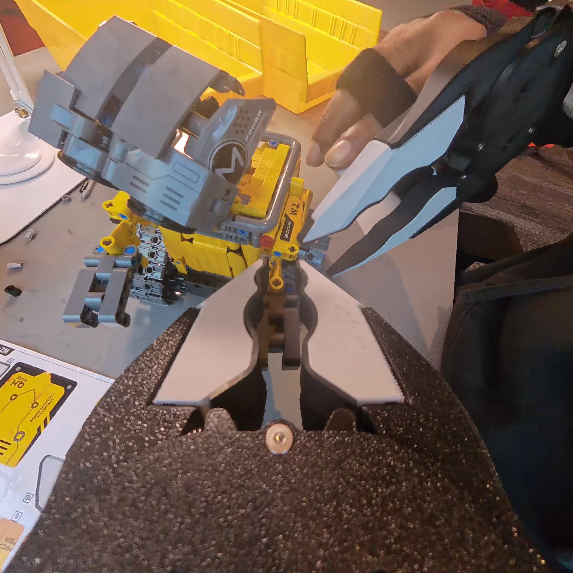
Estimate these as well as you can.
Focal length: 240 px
Input: Which is at less depth: point (537, 168) or point (518, 516)?
Options: point (518, 516) | point (537, 168)
Output: point (518, 516)
Input: How far back from the lens is point (411, 307)?
Options: 10 in | 6 in
Output: 10 in
Input: please estimate depth for point (303, 232)
Options: 6 in | 11 in | 16 in | 8 in
Output: 6 in
Input: Distance of point (546, 179) from the lens?
Options: 66 in | 103 in
Output: 66 in
Input: Need depth of point (435, 198) from the camera.
Options: 6 in | 4 in
Output: 6 in
